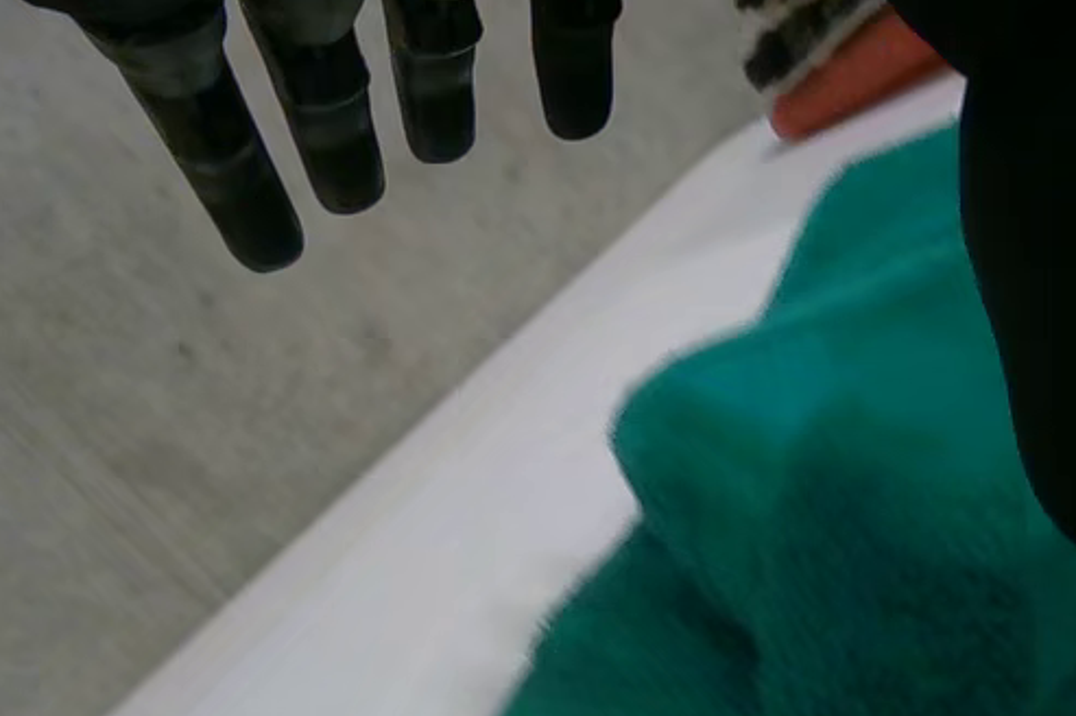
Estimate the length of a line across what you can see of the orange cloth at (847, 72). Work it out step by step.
True size ~ 4.1 cm
Opposite edges: (837, 51), (865, 108)
Size in pixels = sqrt((865 - 837)**2 + (108 - 51)**2) = 64 px
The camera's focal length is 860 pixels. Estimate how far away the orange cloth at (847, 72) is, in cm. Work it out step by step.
Distance from the camera = focal length * true size / size in pixels = 860 * 4.1 / 64 = 55.1 cm
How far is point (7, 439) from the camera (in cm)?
53.8
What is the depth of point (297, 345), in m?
0.641
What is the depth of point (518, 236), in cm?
75.0
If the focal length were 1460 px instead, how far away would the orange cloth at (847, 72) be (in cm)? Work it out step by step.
Distance from the camera = focal length * true size / size in pixels = 1460 * 4.1 / 64 = 93.5 cm
